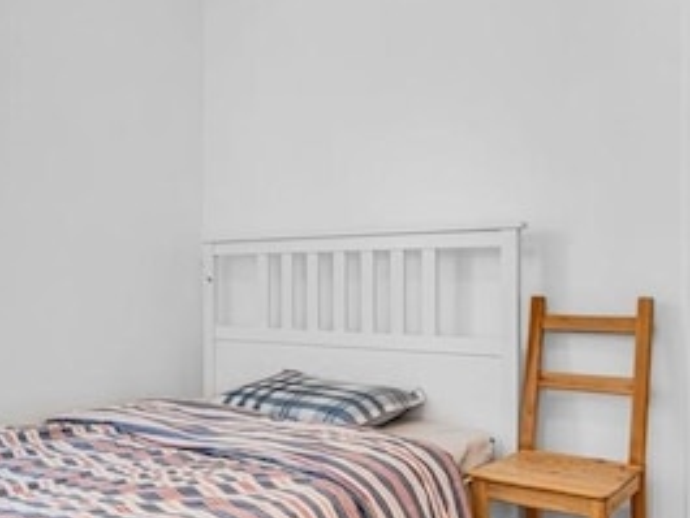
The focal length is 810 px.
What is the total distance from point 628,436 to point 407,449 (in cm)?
79

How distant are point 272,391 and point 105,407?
65 centimetres

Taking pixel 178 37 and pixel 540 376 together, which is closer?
pixel 540 376

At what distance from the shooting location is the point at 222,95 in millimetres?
3654

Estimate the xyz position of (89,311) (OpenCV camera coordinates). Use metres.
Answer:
(-1.01, 0.21, 3.12)

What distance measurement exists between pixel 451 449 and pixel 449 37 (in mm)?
1502

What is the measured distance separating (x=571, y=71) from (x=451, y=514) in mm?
1509

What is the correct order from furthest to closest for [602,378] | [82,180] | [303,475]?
[82,180] > [602,378] > [303,475]

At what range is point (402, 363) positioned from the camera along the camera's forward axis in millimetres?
2980

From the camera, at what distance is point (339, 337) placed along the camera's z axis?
3.13 meters

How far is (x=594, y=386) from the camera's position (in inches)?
103

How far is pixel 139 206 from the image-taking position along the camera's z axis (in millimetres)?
3352

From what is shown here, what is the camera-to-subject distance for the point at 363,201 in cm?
322

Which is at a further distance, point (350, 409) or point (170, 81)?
point (170, 81)

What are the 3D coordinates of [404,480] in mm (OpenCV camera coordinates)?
(157, 596, 2145)

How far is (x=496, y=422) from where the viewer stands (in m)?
2.78

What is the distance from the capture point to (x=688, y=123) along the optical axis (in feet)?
8.39

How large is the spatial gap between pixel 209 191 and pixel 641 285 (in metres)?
1.92

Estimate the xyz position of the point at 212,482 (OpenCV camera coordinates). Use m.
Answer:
(-0.33, 0.55, 1.94)

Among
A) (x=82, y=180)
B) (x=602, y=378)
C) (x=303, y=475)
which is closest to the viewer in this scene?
(x=303, y=475)

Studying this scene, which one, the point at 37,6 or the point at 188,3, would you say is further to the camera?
the point at 188,3

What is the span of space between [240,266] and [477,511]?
63.9 inches

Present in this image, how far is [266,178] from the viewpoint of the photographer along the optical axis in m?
3.50
